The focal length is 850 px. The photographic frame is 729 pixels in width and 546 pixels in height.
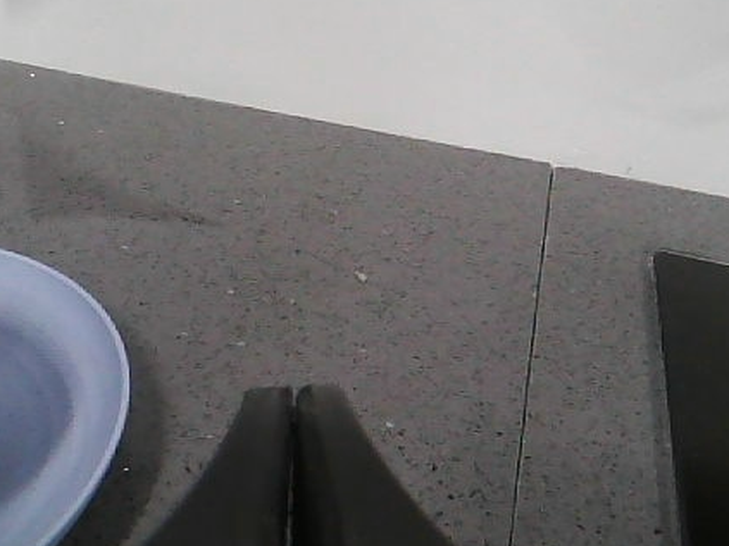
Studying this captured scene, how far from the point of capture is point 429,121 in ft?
2.005

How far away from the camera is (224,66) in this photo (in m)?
0.626

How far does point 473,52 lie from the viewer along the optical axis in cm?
58.2

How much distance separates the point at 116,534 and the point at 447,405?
0.152 m

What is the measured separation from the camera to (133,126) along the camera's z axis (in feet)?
1.950

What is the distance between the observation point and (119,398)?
1.040ft

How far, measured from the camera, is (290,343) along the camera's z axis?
15.70 inches

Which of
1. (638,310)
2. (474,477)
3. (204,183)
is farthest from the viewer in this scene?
(204,183)

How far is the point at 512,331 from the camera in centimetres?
43.8

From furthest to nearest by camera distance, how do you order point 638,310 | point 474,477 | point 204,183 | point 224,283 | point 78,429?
1. point 204,183
2. point 638,310
3. point 224,283
4. point 474,477
5. point 78,429

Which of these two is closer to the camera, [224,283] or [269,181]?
[224,283]

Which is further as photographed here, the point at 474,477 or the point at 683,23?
the point at 683,23

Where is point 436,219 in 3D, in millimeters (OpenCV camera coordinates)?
(45, -33, 532)

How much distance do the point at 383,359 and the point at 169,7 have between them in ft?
1.153

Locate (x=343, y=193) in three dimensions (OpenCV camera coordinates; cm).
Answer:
(-1.3, -5.1, 54.5)

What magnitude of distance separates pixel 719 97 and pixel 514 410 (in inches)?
11.51

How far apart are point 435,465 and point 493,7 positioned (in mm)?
337

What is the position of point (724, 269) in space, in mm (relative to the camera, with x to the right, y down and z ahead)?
(207, -3, 517)

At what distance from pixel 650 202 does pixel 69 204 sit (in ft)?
1.249

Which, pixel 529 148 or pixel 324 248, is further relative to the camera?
pixel 529 148

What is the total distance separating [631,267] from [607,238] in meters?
0.035

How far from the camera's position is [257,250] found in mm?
468

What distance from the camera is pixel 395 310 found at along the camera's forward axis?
0.438 m
